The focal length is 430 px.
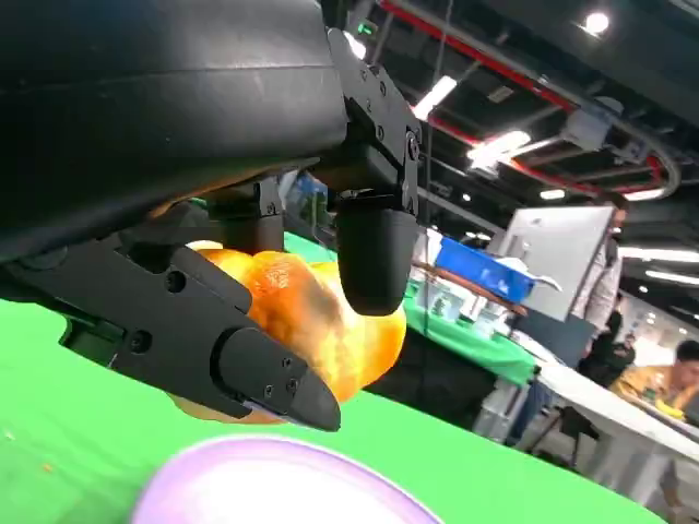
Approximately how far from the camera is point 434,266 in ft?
3.57

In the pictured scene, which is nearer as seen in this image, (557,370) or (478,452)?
(478,452)

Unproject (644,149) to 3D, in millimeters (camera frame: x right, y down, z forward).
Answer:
(3070, -1223, 4515)

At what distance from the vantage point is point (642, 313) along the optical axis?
16.658ft

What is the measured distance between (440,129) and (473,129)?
0.47m

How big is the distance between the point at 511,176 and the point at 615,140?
5.602 feet

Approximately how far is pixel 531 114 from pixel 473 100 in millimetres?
775

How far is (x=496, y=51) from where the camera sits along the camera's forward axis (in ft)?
14.19

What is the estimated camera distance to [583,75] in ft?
13.97

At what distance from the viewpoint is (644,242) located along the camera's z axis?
18.068 ft

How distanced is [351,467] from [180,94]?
0.905ft

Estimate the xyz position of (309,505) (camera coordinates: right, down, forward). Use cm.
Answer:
(-2.7, 14.6, 25.6)

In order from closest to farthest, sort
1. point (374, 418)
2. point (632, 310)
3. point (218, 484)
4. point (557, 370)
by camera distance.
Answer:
point (218, 484), point (374, 418), point (557, 370), point (632, 310)

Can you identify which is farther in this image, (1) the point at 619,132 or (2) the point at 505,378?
(1) the point at 619,132

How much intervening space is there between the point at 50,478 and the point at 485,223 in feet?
20.88

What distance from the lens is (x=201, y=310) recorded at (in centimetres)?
9.5

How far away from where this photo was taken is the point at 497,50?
14.181 ft

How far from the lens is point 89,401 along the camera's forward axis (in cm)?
26.7

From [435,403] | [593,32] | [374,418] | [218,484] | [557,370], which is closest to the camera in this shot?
[218,484]

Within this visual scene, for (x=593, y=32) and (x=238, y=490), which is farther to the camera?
(x=593, y=32)

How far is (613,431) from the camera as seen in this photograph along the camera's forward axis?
3.303 ft

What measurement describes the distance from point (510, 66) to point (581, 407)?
14.049ft

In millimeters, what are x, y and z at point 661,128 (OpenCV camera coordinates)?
(3071, -1367, 4271)
